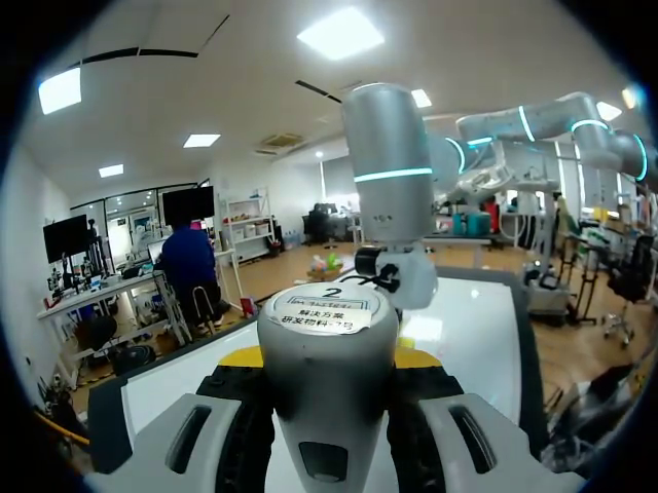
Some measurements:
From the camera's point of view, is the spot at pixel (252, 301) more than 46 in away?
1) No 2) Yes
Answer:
2)
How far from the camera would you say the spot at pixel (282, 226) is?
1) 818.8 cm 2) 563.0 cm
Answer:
2)
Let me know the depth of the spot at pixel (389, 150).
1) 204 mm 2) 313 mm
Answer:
1)
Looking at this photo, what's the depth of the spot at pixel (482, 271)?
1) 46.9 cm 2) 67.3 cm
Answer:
2)
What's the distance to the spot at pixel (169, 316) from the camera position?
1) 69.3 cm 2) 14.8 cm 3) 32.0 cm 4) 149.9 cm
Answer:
4)
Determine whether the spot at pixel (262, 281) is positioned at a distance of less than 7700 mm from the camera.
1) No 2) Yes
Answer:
2)
